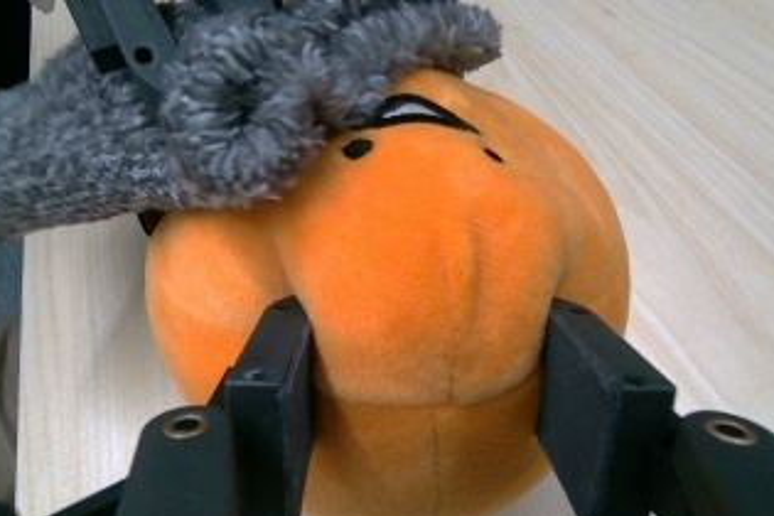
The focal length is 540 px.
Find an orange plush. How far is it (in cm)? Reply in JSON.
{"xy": [445, 224], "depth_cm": 7.8}
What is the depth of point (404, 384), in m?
0.079
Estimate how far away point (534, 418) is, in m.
0.088
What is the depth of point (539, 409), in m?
0.088
